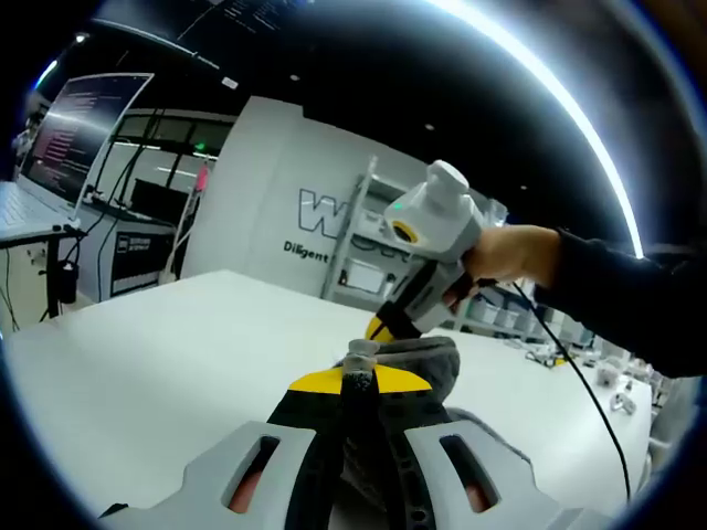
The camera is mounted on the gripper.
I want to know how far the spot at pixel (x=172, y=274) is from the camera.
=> Roughly 2056 millimeters.
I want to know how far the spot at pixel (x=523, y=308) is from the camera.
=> Roughly 3352 millimeters.
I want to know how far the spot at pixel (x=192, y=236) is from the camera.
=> Roughly 2186 millimeters.
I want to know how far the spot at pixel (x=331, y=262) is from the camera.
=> Roughly 2759 millimeters.
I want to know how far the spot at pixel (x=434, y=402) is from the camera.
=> Roughly 73 millimeters.
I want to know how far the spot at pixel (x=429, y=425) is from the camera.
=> Roughly 60 millimeters.
